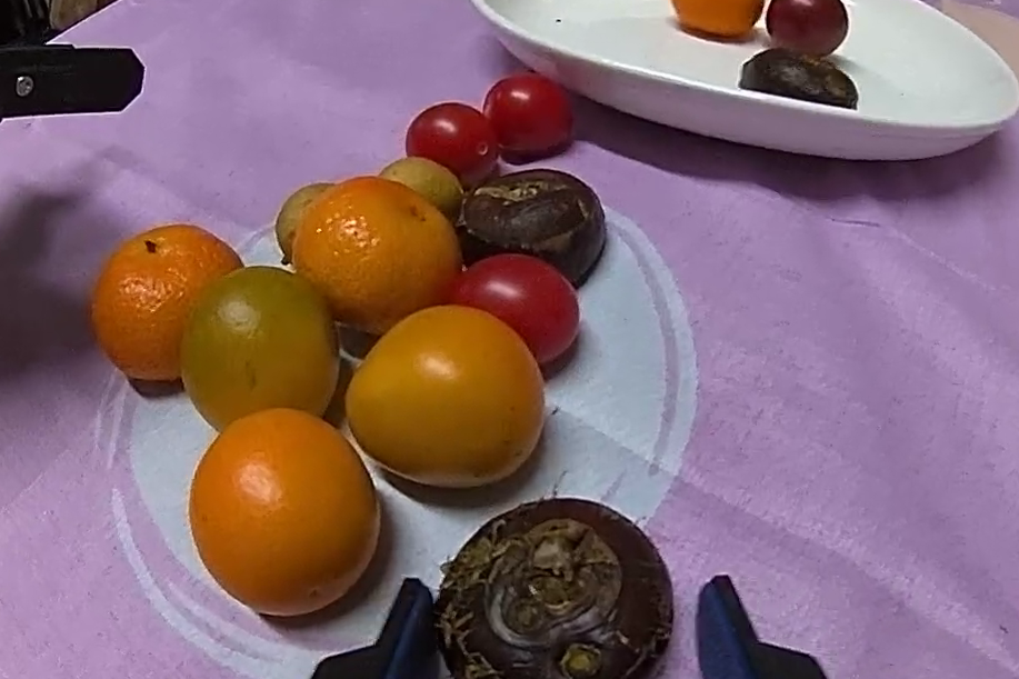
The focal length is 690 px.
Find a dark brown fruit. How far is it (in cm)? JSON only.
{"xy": [557, 601], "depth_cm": 11.1}
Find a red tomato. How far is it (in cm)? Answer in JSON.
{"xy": [520, 290], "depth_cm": 15.2}
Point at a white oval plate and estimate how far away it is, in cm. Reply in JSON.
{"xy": [581, 10], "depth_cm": 29.9}
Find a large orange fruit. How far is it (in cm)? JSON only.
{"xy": [286, 511], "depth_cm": 10.8}
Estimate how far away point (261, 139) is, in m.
0.237
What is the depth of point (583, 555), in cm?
11.5
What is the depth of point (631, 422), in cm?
15.7
